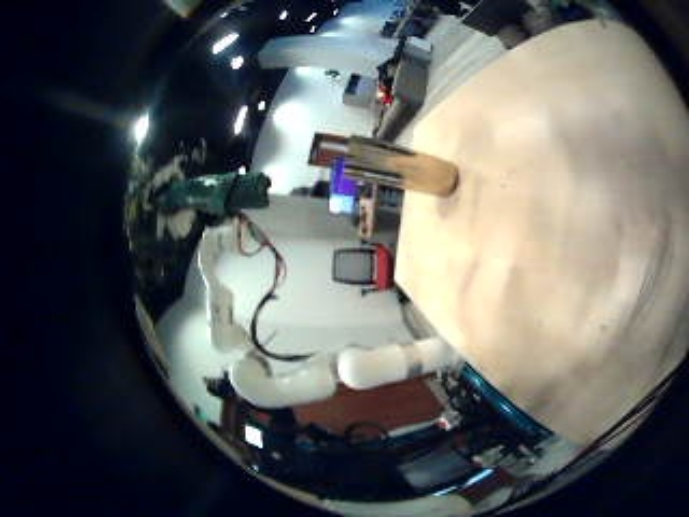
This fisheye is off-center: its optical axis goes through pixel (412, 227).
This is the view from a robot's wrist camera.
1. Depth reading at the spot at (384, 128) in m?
2.93 m
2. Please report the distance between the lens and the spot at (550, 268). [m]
0.19 m
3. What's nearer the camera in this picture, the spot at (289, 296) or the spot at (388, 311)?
The spot at (289, 296)
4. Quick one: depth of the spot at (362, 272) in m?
1.88 m
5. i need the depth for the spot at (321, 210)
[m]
2.26 m
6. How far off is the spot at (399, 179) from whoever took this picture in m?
0.37 m
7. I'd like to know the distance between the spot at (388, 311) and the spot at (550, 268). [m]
2.27 m
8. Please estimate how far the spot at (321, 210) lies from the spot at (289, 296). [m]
1.31 m
